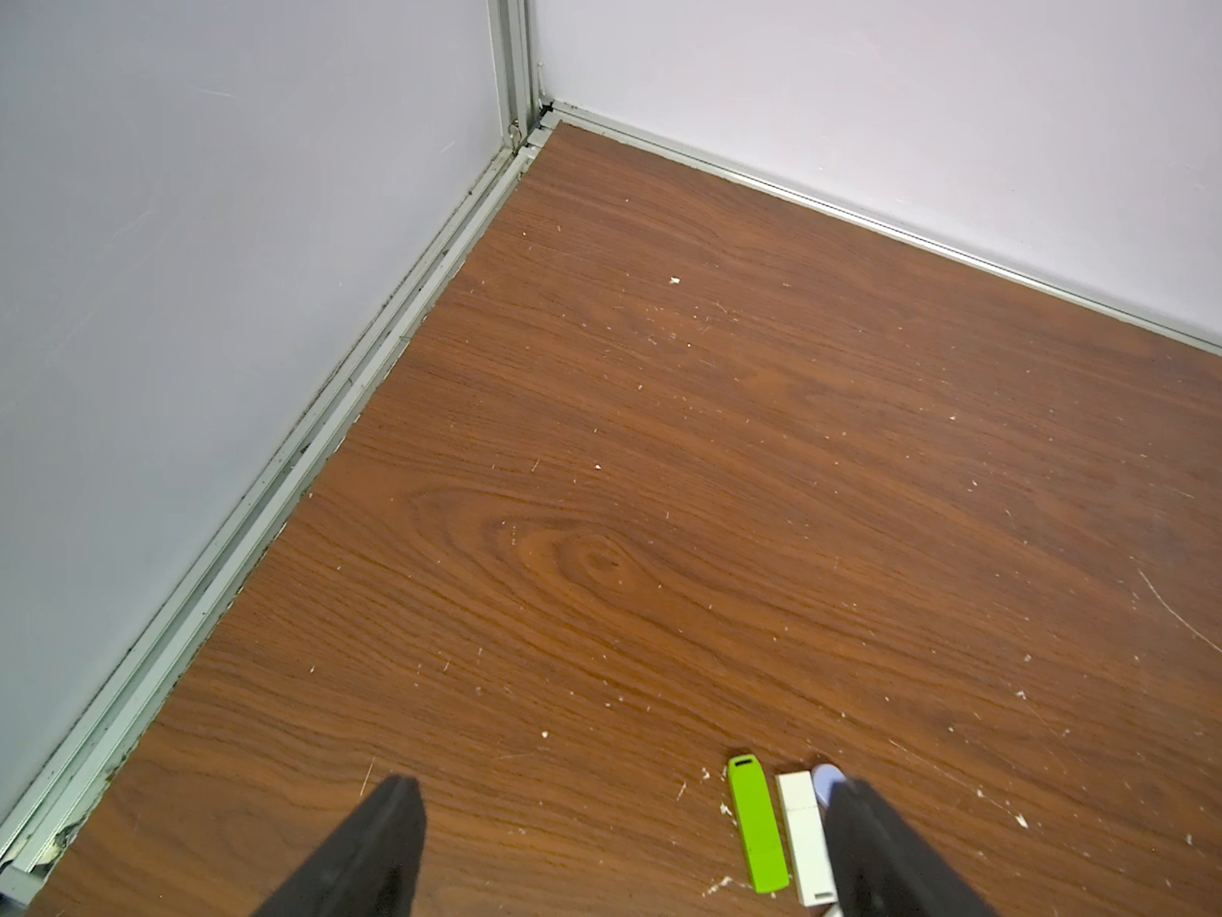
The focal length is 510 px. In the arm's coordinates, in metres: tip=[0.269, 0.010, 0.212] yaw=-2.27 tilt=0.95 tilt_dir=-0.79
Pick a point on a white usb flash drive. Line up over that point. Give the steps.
White usb flash drive: at (797, 791)
Where the gripper would land: (579, 768)
Gap right in the image: about 0.115 m
Gap up in the image: about -0.011 m
Image right, in the arm's axes = (cos(yaw), sin(yaw)) = (cos(-2.27), sin(-2.27)) = (-0.644, -0.765)
Image up, in the arm's axes = (-sin(yaw), cos(yaw)) = (0.765, -0.644)
Move = gap right * image right + gap up * image up = 0.115 * (-0.644, -0.765) + (-0.011) * (0.765, -0.644) = (-0.082, -0.081) m
Goal = tip + move = (0.269, 0.010) + (-0.082, -0.081) = (0.187, -0.071) m
Length of the move = sqrt((-0.082)^2 + (-0.081)^2) = 0.115 m
Lined up before moving (within 0.02 m)? 0.115 >= 0.02, so no
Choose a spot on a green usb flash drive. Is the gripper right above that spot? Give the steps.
Green usb flash drive: at (746, 775)
Where the gripper would land: (579, 768)
Gap right in the image: about 0.087 m
Gap up in the image: about -0.003 m
Image right, in the arm's axes = (cos(yaw), sin(yaw)) = (cos(-2.27), sin(-2.27)) = (-0.644, -0.765)
Image up, in the arm's axes = (-sin(yaw), cos(yaw)) = (0.765, -0.644)
Move = gap right * image right + gap up * image up = 0.087 * (-0.644, -0.765) + (-0.003) * (0.765, -0.644) = (-0.058, -0.065) m
Goal = tip + move = (0.269, 0.010) + (-0.058, -0.065) = (0.211, -0.055) m
Length of the move = sqrt((-0.058)^2 + (-0.065)^2) = 0.087 m
Lined up (within 0.02 m)? 0.087 >= 0.02, so no
